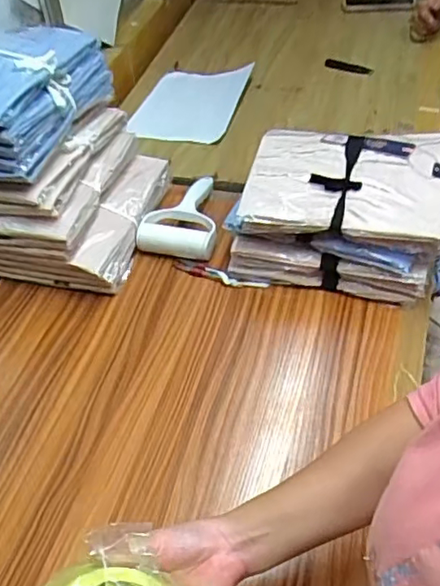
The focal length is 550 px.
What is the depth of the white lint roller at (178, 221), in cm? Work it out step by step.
Edges: (205, 176), (205, 261)
Physical size ≈ 13.3 cm
Apparent size = 261 − 176 = 85 px
Depth = focal length × physical size / apparent size = 550 × 13.3 / 85 = 86.1 cm
